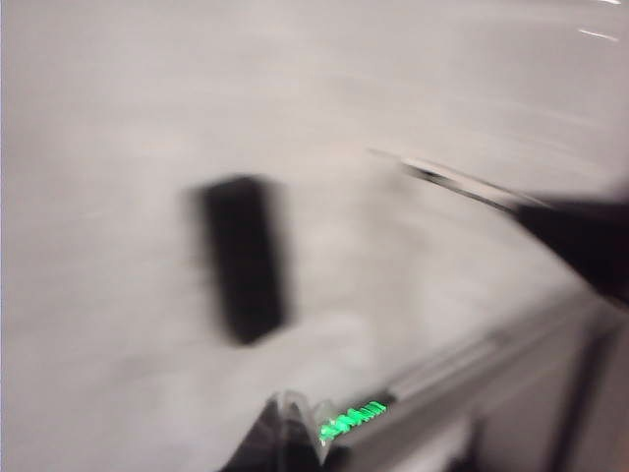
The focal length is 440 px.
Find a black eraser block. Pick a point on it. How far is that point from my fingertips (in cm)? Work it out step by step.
Where the fingertips would meet: at (279, 416), depth ≈ 9.5 cm
Black eraser block: at (237, 206), depth ≈ 29.0 cm
Ahead = object depth - fingertip depth = 29.0 - 9.5 = 19.5 cm
Right of the fingertips ≈ -4.6 cm
Down from the fingertips ≈ -5.8 cm
Total distance = √(ahead² + right² + down²) = √(19.5² + (-4.6)² + (-5.8)²) = 20.9 cm
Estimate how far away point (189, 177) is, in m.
0.288
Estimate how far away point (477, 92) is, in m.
0.458
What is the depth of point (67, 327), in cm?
27.3
